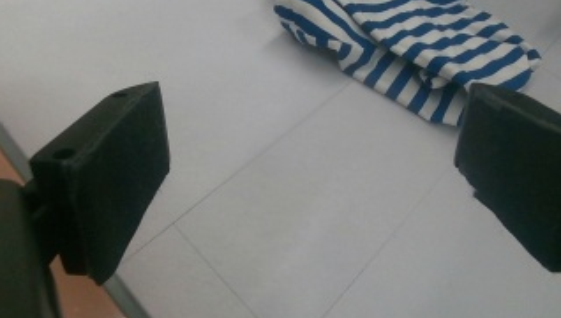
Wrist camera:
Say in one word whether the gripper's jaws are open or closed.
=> Open
i need the depth for the spot at (x=53, y=172)
Give it in cm. No need to be exact. Leave out the unit.
=> 7
Tell me the distance from the viewpoint to the point seen at (x=406, y=9). Give it in cm. No need to be exact. Leave out the unit.
=> 30
Camera-to-spot at (x=470, y=151) range, in cm? No need to be exact. Leave out the unit.
=> 9
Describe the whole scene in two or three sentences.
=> Two dark gripper fingers reach in from the left and right edges over a pale surface marked with thin straight lines. A crumpled blue and white striped cloth lies near the top right. A strip of orange-brown shows at the lower left, beyond a grey edge.
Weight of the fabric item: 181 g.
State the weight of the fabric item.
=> The fabric item weighs 181 g.
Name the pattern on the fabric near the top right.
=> The fabric has blue and white stripes.
